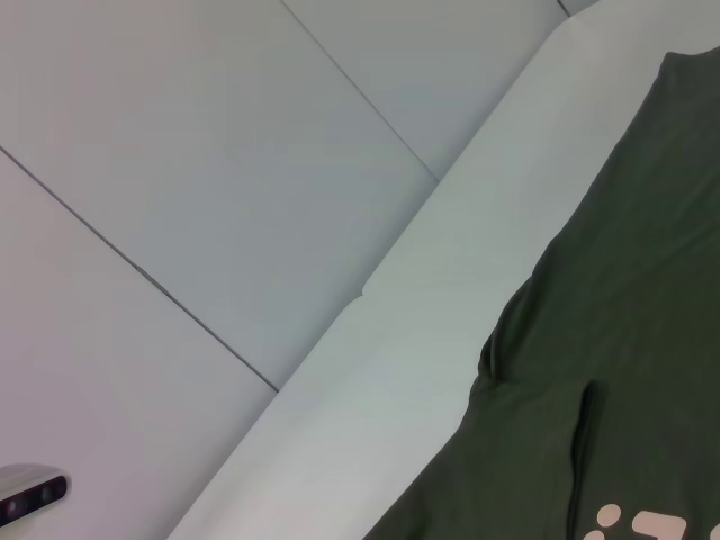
- For the spot at column 545, row 431 and the spot at column 123, row 437, which is farther from the camera? Answer in a sentence.
- As for the spot at column 545, row 431 and the spot at column 123, row 437, the farther away is the spot at column 123, row 437.
- Looking at this photo, what's the depth of the spot at column 612, row 78? Give it in cm. Answer in a sentence.
- The distance from the camera to the spot at column 612, row 78 is 78.2 centimetres.
- distance from camera to the spot at column 443, row 248? Give it in cm. Answer in a sentence.
- The picture puts the spot at column 443, row 248 at a depth of 78.8 centimetres.
- depth of the spot at column 647, row 65
Give it in cm. Answer in a sentence.
- The picture puts the spot at column 647, row 65 at a depth of 73.4 centimetres.
- Say the depth of the spot at column 104, row 52. Give it in cm. Answer in a sentence.
- Looking through the camera, the spot at column 104, row 52 is about 77.9 centimetres away.
- Tell me how far into the scene the spot at column 549, row 155 sits, measured from the camera. Give it in cm. Answer in a sentence.
- The camera is separated from the spot at column 549, row 155 by 75.4 centimetres.
